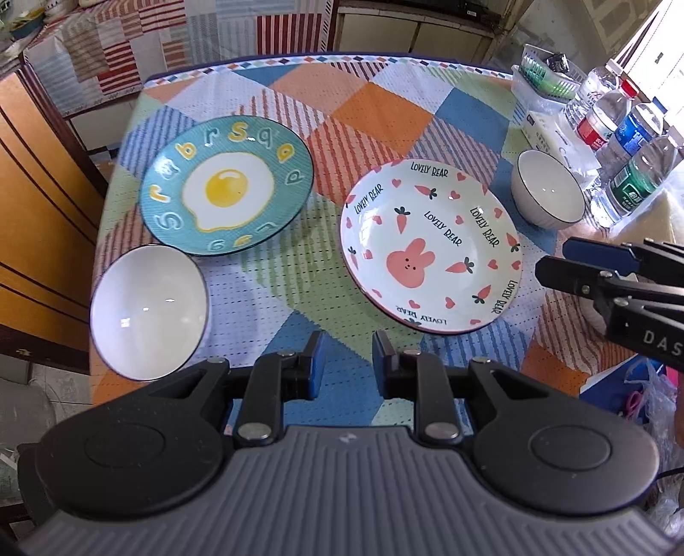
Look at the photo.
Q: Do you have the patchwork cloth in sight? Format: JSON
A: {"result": true}
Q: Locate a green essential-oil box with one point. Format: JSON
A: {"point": null}
